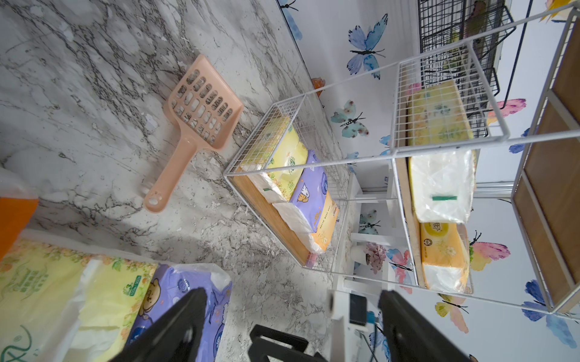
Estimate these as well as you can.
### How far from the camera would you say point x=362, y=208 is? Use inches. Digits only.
37.1

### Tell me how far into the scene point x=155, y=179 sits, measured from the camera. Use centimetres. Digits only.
23.6

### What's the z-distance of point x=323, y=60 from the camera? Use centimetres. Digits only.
55.6

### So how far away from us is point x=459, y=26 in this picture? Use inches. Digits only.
16.3

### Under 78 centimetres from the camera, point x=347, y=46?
Yes.

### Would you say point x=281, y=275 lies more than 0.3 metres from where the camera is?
Yes.

